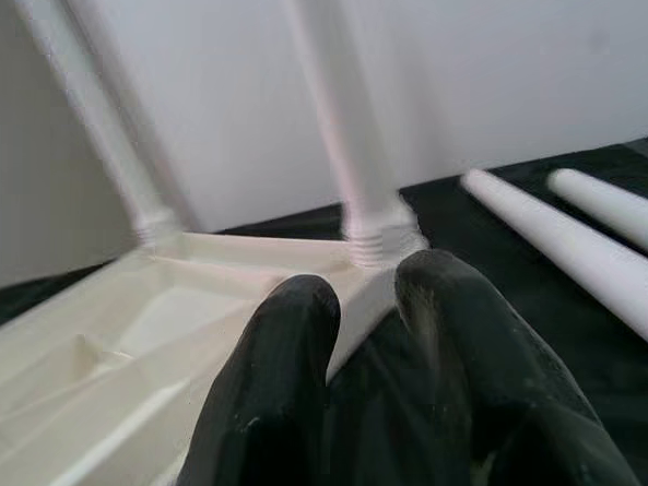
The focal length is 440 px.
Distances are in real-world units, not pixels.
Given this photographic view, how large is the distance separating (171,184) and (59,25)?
8.42 inches

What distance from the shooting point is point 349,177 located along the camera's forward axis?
0.976 feet

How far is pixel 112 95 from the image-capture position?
530mm

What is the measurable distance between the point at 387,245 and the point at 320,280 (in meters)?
0.22

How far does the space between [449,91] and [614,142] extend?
168 mm

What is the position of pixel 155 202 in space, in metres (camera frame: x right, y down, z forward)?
(-0.212, -0.051, 0.558)

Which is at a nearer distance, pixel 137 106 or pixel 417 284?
pixel 417 284

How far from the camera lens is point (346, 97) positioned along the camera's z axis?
276 mm

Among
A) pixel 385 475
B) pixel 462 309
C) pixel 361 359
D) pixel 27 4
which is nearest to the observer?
pixel 462 309

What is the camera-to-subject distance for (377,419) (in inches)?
8.74

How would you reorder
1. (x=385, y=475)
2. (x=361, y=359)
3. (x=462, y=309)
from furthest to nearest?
(x=361, y=359)
(x=385, y=475)
(x=462, y=309)

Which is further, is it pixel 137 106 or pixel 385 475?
pixel 137 106

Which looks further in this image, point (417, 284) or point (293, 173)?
point (293, 173)

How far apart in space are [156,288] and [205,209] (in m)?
0.16

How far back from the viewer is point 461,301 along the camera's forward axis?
0.07m

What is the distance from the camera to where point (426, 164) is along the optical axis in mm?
491

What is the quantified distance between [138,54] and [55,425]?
43.4cm

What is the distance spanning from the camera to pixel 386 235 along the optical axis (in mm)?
305

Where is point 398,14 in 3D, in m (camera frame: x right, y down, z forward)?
(0.075, -0.230, 0.441)

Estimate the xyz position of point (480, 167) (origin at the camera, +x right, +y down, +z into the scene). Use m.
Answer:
(0.170, -0.082, 0.475)

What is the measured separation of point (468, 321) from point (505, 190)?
1.048ft

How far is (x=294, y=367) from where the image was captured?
6.7 centimetres

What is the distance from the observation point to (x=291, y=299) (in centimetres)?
8.0
